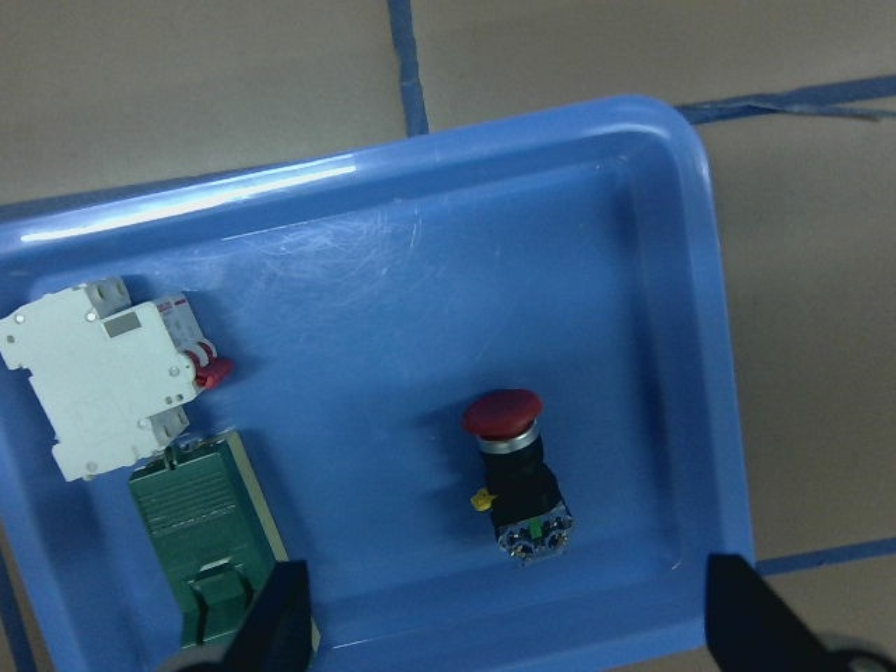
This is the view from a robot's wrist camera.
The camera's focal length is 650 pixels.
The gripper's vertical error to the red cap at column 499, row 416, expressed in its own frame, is 0.3 inches up.
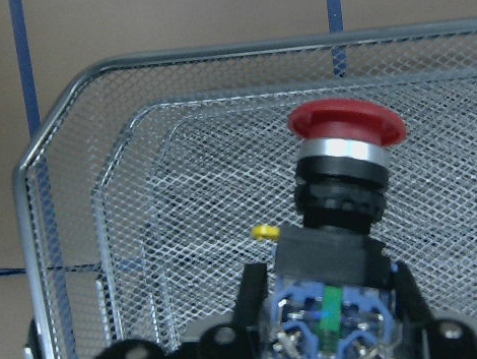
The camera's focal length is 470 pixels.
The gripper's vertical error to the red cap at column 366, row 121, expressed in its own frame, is 2.3 inches up.
